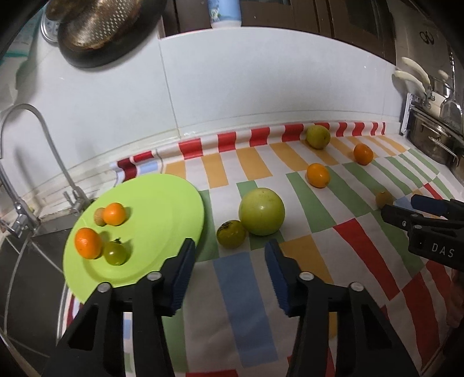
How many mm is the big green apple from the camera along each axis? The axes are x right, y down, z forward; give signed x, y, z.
(31, 13, 168)

